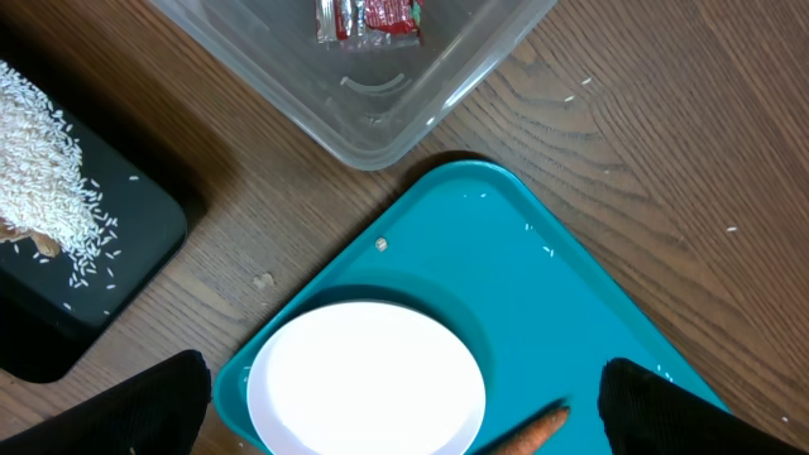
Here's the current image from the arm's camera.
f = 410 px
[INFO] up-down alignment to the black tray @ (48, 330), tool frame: 13.4 centimetres down.
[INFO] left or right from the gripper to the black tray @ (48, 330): Left.
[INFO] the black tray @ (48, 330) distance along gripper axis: 17.3 centimetres.
